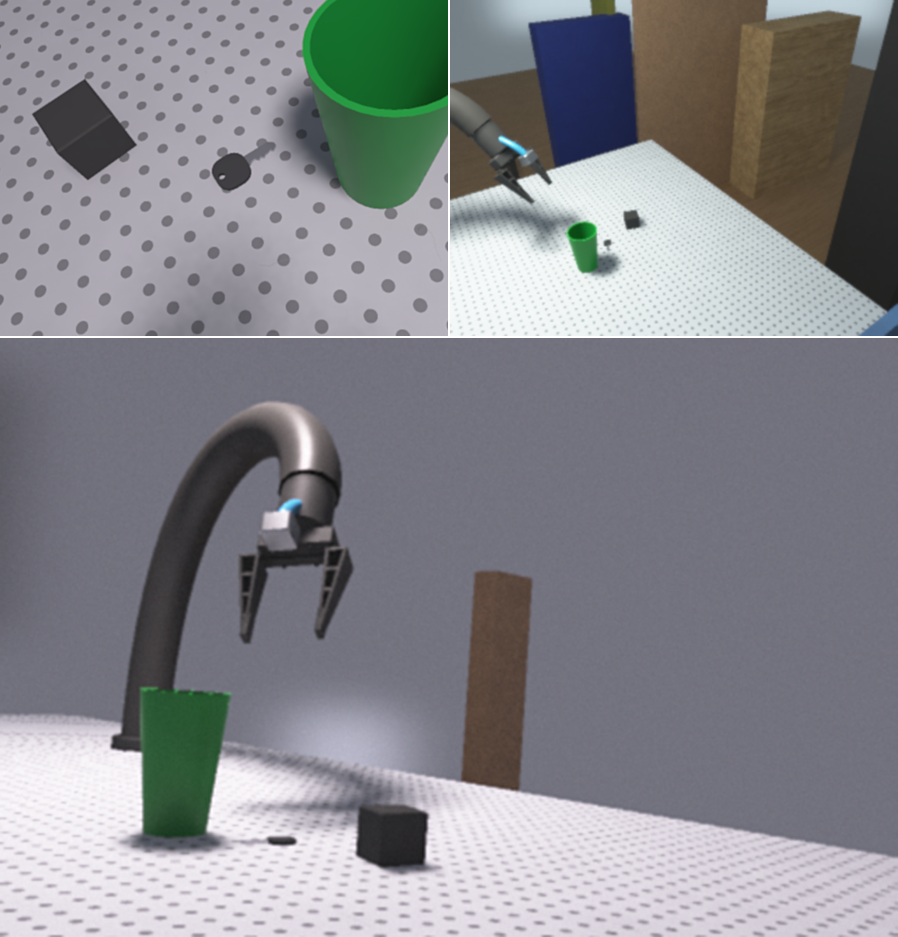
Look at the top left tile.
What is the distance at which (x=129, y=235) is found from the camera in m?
0.287

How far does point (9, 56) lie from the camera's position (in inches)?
15.09

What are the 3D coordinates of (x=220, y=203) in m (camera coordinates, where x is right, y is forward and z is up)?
(-0.002, 0.281, -0.021)

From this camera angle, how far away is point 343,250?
0.250 m

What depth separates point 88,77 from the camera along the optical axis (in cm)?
35.4

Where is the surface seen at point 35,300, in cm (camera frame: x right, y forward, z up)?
(-10.5, 28.2, -7.4)

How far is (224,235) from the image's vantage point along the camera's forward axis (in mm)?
271

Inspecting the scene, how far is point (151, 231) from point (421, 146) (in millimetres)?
165

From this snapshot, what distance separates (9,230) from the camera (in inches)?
12.14

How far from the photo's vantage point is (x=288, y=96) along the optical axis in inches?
11.99

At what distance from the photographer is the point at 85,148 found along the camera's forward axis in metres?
0.290

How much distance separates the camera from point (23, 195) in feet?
1.045

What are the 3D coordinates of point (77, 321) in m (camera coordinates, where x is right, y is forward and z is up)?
(-0.079, 0.270, -0.083)
